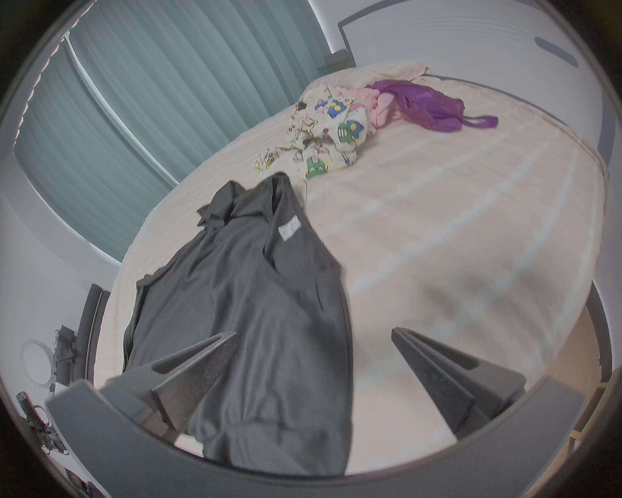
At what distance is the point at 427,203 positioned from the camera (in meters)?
0.168

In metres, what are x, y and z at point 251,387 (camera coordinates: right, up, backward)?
(-0.057, -0.135, -0.131)

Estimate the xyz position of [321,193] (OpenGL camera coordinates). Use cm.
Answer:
(1.6, 8.3, -24.7)

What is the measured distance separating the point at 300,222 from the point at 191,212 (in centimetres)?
44.8

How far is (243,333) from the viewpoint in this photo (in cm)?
16.7

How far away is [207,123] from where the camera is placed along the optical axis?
1044mm

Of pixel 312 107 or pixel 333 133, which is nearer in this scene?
pixel 333 133

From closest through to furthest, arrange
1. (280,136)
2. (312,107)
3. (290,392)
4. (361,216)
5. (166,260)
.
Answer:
(290,392), (361,216), (312,107), (166,260), (280,136)

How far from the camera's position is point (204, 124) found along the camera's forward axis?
41.07 inches

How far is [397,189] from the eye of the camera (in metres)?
0.195

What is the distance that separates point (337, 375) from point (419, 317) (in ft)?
0.265

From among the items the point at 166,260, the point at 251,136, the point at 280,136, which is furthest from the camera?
the point at 251,136

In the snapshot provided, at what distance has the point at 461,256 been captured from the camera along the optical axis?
4.91 inches

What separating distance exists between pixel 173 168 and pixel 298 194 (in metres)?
1.660

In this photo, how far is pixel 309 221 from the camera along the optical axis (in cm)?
22.4

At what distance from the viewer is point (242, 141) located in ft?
2.515

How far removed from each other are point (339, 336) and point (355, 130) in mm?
278

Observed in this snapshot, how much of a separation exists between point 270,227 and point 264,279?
81 mm

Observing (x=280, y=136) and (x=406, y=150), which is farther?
(x=280, y=136)

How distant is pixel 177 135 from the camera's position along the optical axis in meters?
1.001

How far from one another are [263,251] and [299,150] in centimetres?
22.2

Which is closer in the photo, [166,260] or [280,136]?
[166,260]

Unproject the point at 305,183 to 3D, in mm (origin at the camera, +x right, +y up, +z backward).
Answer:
(-9, 112, -278)
